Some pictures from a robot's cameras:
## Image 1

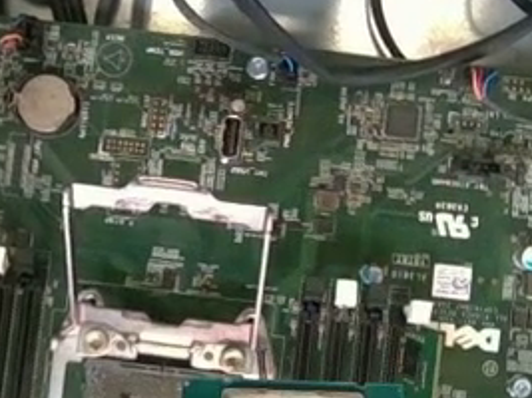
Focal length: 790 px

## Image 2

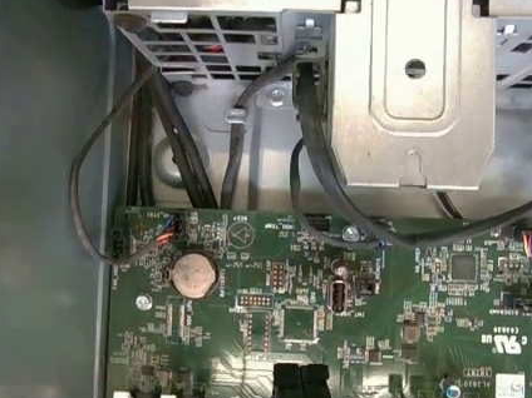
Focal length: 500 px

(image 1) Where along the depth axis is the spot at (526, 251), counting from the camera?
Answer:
Roughly 0.270m.
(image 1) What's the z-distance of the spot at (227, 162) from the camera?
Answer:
Estimated at 0.274m.
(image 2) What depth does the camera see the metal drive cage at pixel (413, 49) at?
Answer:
Somewhere near 0.147m.
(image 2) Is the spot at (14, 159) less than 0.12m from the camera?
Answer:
No.
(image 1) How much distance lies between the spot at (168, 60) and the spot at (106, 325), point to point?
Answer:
Roughly 0.093m in a straight line.
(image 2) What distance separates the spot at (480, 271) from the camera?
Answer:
It's 0.226m away.
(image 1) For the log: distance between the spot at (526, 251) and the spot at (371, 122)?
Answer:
Around 0.068m.
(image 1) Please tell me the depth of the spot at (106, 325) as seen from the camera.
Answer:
I'd estimate 0.257m.
